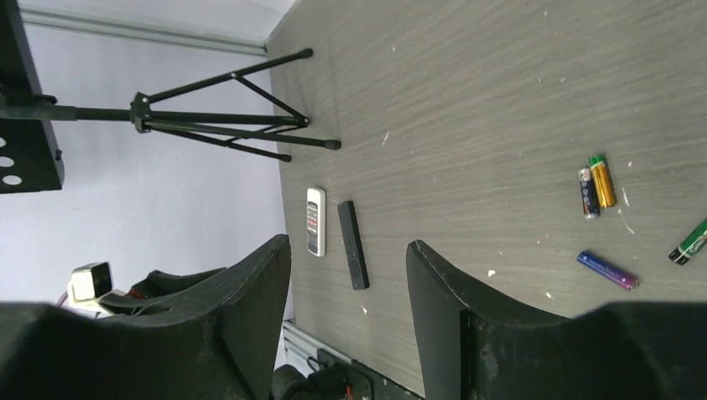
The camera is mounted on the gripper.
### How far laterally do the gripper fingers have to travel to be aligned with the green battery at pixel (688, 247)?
My estimate is 0.233 meters right.

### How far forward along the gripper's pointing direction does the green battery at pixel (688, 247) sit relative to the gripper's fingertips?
0.051 meters forward.

